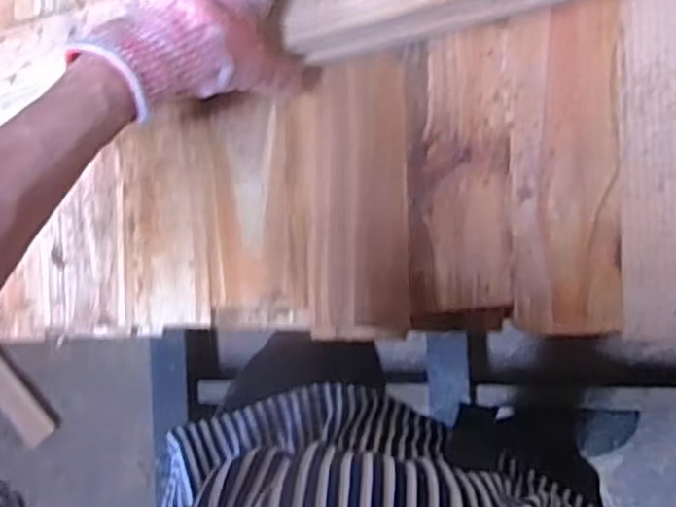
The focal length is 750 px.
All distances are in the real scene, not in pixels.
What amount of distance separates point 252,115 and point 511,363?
3.053 feet

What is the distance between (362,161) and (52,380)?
3.439ft

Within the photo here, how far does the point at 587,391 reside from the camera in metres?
1.297

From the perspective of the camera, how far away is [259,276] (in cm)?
54.4

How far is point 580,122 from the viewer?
20.55 inches

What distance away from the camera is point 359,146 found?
531 mm

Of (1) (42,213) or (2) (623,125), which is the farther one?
(2) (623,125)

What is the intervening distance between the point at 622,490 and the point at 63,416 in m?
1.010

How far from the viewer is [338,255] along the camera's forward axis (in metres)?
0.538

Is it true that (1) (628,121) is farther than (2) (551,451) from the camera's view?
No

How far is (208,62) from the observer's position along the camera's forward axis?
0.422 m

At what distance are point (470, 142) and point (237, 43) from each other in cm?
18.3

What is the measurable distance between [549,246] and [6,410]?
119.9 centimetres

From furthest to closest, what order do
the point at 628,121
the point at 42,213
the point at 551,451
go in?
the point at 551,451 → the point at 628,121 → the point at 42,213

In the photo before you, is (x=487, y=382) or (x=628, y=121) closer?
(x=628, y=121)

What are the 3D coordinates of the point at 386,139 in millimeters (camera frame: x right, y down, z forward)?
(34, -80, 529)

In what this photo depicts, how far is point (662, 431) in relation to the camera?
52.66 inches

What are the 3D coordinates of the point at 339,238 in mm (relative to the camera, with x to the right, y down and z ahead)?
(1, -11, 537)

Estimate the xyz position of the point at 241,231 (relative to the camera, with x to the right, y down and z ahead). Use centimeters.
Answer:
(-7.0, -1.6, 54.0)

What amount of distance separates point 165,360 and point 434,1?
924mm

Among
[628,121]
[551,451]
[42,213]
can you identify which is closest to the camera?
[42,213]

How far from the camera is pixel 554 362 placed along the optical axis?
4.284 feet

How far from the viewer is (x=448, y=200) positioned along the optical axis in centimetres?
53.2
